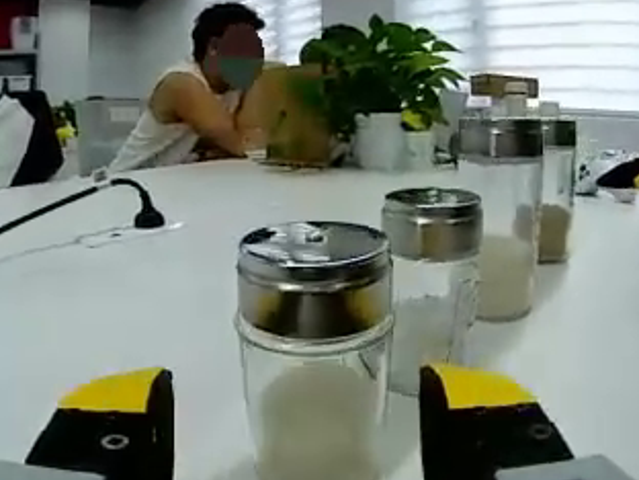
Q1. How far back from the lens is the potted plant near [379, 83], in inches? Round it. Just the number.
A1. 35

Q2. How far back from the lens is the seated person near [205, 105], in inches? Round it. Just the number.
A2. 48

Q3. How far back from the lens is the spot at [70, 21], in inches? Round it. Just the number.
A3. 153

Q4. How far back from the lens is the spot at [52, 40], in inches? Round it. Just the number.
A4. 148

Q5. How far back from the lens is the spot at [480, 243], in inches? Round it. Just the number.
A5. 7

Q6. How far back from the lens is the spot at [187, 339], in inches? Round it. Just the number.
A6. 9

